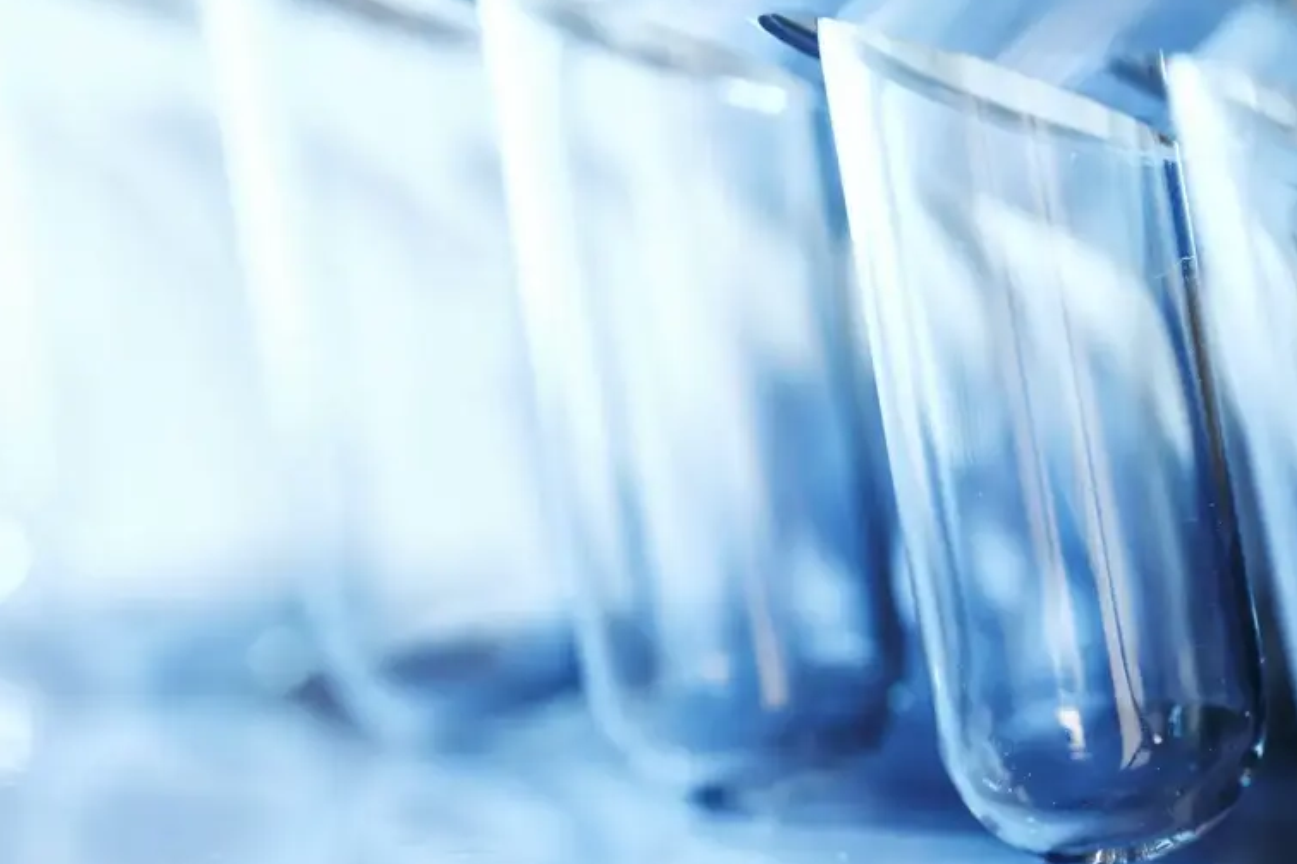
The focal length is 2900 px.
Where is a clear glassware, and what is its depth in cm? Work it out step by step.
Location: (1048, 449)
Endpoints: (959, 57), (1144, 854)
Size in pixels = sqrt((1144 - 959)**2 + (854 - 57)**2) = 818 px
Physical size ~ 4.0 cm
Depth = focal length * physical size / size in pixels = 2900 * 4.0 / 818 = 14.2 cm
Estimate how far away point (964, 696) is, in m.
0.142
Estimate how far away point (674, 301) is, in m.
0.163
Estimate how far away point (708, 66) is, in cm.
16.1
